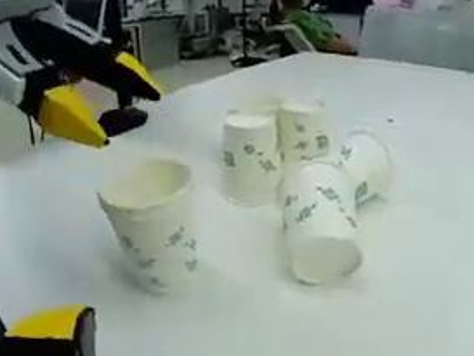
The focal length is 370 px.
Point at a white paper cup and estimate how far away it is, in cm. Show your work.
Position in the image: (363, 157)
Edges: (351, 136), (380, 192)
Span in pixels = sqrt((380 - 351)^2 + (192 - 136)^2) = 63 px
Physical span ≈ 6.6 cm
Depth = focal length * physical span / span in pixels = 370 * 6.6 / 63 = 38.8 cm
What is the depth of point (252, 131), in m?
0.366
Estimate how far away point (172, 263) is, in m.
0.248
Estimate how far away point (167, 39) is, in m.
4.930
